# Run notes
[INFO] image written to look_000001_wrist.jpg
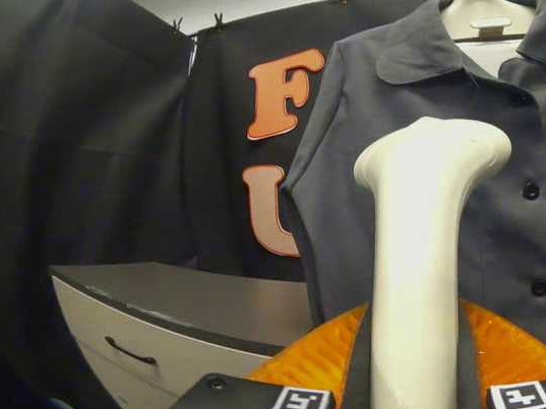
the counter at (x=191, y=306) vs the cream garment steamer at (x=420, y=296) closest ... The cream garment steamer.
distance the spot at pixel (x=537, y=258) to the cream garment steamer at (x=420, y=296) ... 18.7 centimeters.
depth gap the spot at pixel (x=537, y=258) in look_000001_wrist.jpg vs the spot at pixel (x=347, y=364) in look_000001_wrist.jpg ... 11.0 centimeters.
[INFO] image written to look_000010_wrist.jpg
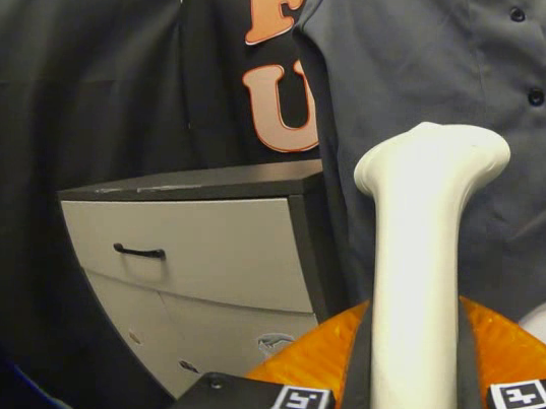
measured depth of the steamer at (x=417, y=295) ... 10.7 centimeters.
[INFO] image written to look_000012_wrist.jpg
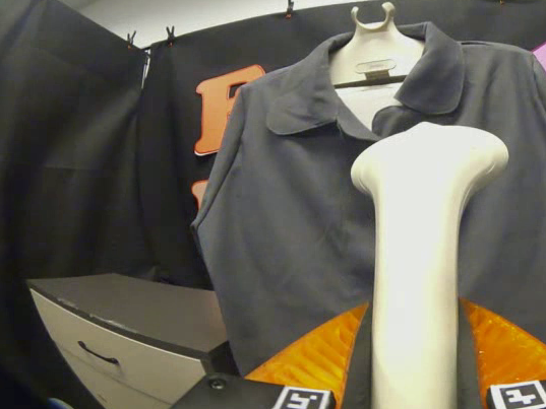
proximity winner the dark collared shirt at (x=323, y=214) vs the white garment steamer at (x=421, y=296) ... The white garment steamer.
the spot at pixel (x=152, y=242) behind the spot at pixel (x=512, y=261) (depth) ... 102.1 centimeters.
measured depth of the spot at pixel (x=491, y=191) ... 27.3 centimeters.
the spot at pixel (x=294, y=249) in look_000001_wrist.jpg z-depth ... 104.6 centimeters.
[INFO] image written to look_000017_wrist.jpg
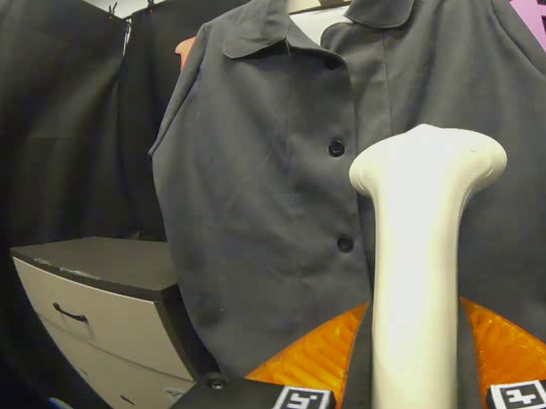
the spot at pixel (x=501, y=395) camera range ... 5.5 centimeters.
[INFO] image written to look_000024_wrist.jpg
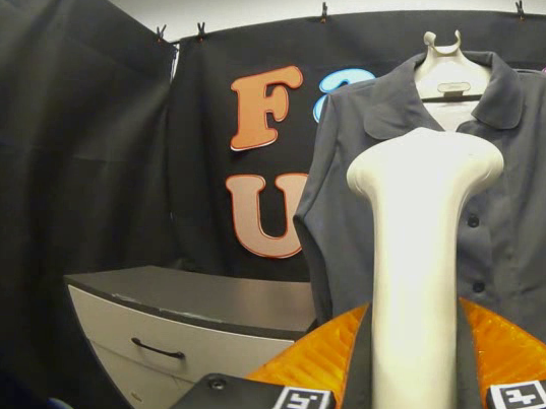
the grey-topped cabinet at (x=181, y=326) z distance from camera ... 51.6 centimeters.
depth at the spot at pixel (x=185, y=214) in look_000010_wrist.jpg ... 43.6 centimeters.
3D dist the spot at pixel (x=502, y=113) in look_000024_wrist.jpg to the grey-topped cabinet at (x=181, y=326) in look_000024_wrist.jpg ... 62.7 centimeters.
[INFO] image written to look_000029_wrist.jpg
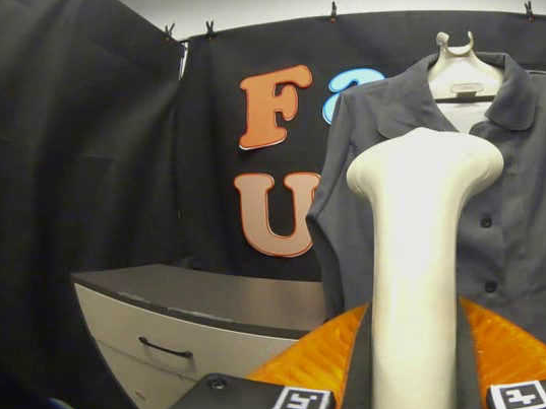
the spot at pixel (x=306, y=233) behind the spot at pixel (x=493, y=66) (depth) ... 73.1 centimeters.
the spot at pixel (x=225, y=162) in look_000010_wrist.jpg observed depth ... 123.5 centimeters.
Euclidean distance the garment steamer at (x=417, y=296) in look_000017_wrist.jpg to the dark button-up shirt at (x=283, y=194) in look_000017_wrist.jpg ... 23.3 centimeters.
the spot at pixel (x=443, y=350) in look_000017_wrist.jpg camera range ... 9.1 centimeters.
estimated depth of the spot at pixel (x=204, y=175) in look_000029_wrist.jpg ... 131.1 centimeters.
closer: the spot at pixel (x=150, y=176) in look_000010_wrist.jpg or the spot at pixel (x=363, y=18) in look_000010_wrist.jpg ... The spot at pixel (x=363, y=18) in look_000010_wrist.jpg.
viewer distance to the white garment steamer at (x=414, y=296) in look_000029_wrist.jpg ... 10.7 centimeters.
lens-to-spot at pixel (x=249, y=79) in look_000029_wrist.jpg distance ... 125.4 centimeters.
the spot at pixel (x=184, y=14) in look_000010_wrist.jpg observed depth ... 115.5 centimeters.
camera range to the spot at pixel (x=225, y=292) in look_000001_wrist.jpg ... 55.3 centimeters.
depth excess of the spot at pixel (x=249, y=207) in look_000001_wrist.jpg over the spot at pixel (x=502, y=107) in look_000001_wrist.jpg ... 92.4 centimeters.
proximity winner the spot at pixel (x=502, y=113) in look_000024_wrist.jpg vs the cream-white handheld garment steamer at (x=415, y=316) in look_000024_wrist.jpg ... The cream-white handheld garment steamer at (x=415, y=316) in look_000024_wrist.jpg.
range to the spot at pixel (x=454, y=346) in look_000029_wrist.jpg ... 9.2 centimeters.
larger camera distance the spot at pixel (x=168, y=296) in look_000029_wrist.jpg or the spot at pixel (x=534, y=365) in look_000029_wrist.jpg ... The spot at pixel (x=168, y=296) in look_000029_wrist.jpg.
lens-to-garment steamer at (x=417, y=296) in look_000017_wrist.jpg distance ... 10.7 centimeters.
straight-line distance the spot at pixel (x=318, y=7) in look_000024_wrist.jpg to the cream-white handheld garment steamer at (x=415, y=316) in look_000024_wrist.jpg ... 152.0 centimeters.
